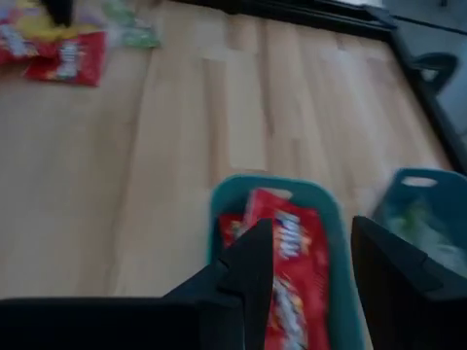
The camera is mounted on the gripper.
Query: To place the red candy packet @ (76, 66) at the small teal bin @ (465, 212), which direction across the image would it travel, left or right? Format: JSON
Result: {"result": "right"}
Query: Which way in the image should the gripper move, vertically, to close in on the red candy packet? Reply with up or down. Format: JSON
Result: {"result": "up"}
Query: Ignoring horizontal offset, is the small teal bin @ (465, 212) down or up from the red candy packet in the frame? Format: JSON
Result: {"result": "down"}
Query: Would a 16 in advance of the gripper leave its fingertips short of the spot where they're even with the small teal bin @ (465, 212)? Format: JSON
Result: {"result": false}
